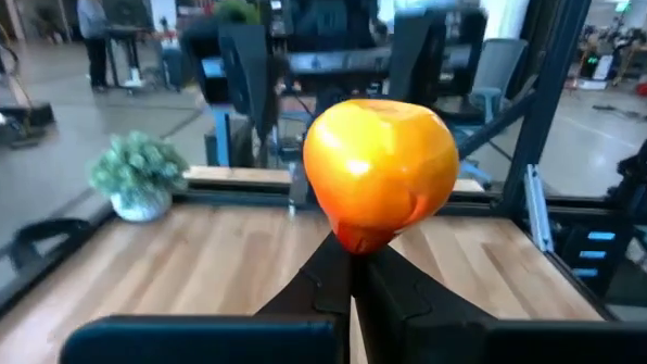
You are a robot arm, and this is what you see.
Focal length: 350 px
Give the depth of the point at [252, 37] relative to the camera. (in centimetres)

20.5

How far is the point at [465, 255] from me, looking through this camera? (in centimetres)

55.6

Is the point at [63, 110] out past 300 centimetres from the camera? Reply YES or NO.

YES.

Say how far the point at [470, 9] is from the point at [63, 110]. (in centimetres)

569.8

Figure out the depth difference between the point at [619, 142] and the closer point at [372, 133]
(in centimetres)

388.9

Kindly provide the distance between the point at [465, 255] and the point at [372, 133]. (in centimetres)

53.7

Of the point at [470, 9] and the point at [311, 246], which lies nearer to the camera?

point at [470, 9]

